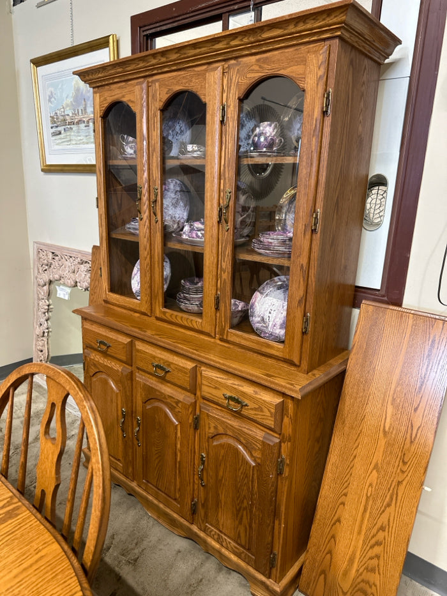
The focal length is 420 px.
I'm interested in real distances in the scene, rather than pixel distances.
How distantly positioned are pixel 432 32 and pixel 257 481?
147 centimetres

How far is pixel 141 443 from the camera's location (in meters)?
1.76

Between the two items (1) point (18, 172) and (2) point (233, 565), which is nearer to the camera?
(2) point (233, 565)

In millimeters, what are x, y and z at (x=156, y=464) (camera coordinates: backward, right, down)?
(-1719, -274, 685)

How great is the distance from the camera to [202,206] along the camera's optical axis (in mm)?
1486

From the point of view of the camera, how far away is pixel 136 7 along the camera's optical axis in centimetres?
194

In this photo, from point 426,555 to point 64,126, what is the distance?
2.71m

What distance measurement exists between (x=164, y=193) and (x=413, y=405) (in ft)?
3.75

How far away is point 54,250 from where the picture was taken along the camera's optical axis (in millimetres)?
2705

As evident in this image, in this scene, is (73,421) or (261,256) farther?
(73,421)

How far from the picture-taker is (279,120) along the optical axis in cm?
126

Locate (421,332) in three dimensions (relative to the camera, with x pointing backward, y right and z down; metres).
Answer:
(-1.30, 0.62, 0.11)

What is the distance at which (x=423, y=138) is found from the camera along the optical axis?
4.21 feet

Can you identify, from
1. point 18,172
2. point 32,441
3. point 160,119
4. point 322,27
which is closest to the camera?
point 322,27

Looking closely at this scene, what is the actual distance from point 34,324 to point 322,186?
2403 millimetres

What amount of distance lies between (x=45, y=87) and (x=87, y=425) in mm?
2387

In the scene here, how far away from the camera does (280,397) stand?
4.17ft

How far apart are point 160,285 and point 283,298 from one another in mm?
539

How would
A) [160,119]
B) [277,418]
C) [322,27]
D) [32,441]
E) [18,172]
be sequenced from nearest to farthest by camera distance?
[322,27] → [277,418] → [160,119] → [32,441] → [18,172]

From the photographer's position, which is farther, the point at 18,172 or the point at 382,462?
the point at 18,172

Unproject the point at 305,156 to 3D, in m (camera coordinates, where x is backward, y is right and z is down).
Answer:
(-1.18, 0.23, -0.40)

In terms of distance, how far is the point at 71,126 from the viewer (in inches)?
94.3

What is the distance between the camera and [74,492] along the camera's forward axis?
0.91 metres
